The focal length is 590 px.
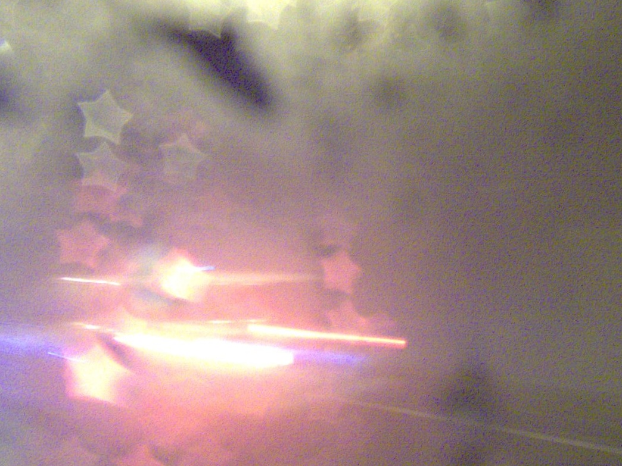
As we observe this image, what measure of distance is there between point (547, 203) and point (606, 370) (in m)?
1.98

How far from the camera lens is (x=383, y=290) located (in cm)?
852

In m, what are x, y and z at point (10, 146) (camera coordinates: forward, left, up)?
(15.48, 7.26, 2.02)

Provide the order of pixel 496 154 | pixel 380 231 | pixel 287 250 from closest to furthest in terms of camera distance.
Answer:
pixel 496 154
pixel 380 231
pixel 287 250

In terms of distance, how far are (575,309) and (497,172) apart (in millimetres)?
1886

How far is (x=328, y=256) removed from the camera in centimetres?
953

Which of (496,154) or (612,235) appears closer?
(612,235)

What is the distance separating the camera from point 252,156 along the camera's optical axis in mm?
10604

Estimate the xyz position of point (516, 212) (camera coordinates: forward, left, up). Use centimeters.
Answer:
(713, -254, 25)

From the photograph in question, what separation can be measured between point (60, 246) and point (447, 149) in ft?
60.2

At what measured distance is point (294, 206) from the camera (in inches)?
393

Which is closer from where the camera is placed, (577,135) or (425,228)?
(577,135)

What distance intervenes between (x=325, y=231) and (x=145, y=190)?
215 inches

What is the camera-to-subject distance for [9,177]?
20.6 meters

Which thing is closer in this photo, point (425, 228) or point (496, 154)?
point (496, 154)

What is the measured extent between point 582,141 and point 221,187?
22.3ft

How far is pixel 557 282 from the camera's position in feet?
21.9

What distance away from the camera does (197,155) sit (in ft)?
38.5

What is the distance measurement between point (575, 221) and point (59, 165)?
15977 millimetres

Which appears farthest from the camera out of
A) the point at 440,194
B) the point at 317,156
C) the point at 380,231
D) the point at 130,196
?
the point at 130,196

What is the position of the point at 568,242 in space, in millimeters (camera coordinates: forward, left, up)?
(6574, -2966, -100)

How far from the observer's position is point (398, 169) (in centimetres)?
841

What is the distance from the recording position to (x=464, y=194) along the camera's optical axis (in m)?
7.68
